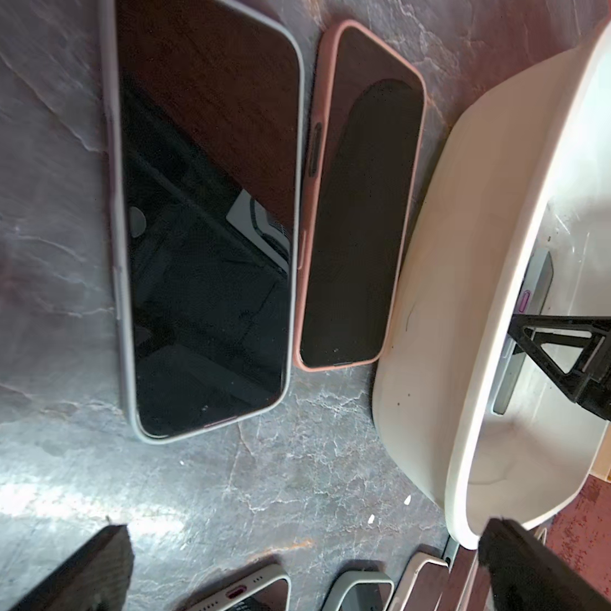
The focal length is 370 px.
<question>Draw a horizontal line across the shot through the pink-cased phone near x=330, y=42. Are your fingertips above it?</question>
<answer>No.</answer>
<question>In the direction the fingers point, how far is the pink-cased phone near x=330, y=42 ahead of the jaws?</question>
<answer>About 13.3 cm, forward only.</answer>
